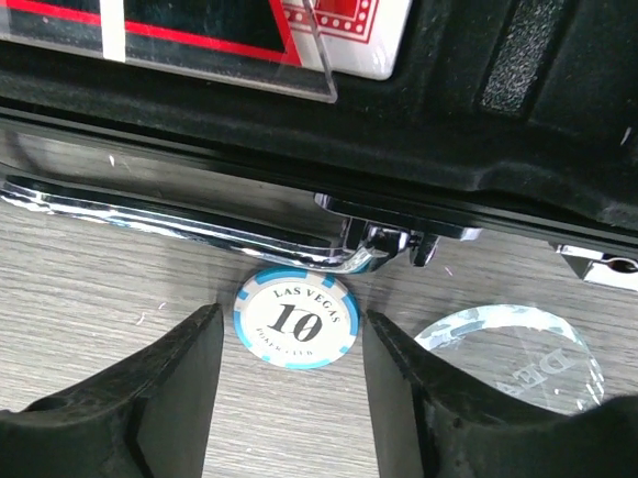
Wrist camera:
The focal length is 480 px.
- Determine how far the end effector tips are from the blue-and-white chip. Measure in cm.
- 0.2 centimeters
